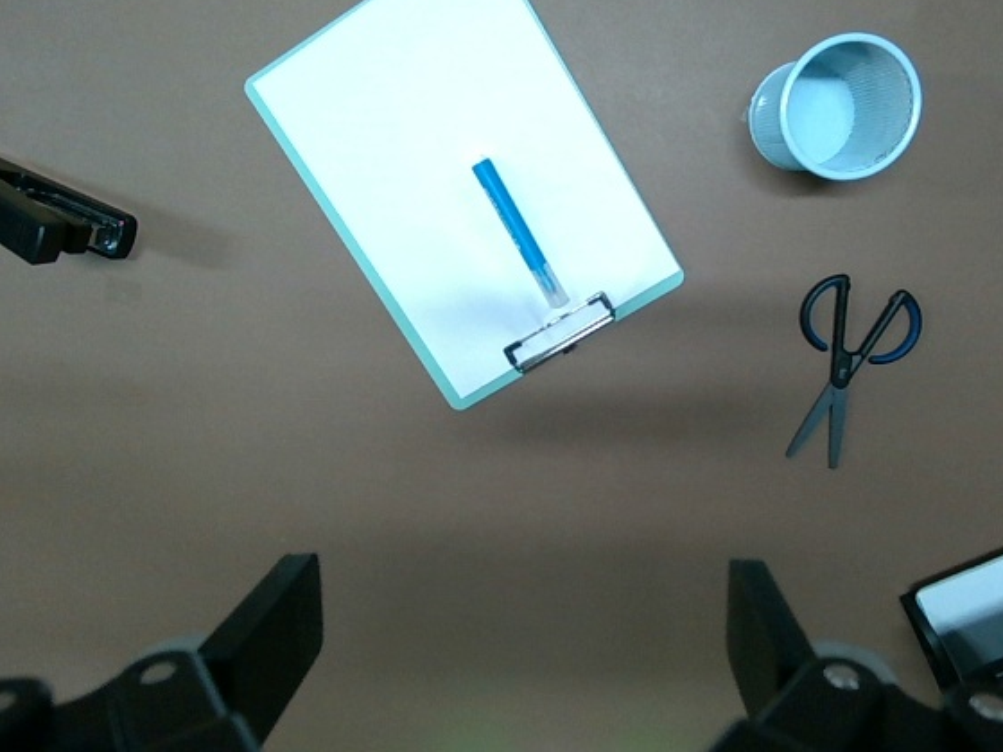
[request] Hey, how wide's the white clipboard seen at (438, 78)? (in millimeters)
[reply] 221 millimeters.
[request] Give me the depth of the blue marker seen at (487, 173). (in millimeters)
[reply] 530 millimeters.
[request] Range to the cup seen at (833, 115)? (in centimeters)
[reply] 52.5 centimeters.
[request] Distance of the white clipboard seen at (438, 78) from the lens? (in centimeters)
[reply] 53.1 centimeters.
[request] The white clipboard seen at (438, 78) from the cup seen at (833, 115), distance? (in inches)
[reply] 11.9 inches.
